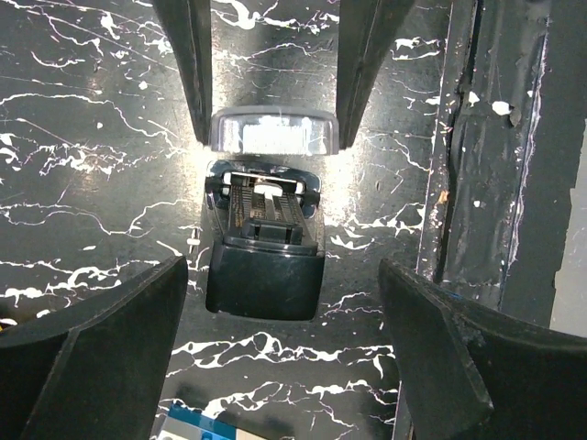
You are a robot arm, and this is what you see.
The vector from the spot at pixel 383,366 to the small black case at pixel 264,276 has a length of 0.27 m.
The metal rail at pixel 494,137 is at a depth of 0.33 m.
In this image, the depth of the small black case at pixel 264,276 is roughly 0.12 m.
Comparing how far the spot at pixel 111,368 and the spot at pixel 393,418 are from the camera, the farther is the spot at pixel 393,418.
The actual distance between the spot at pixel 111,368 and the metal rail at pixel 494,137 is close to 0.36 m.
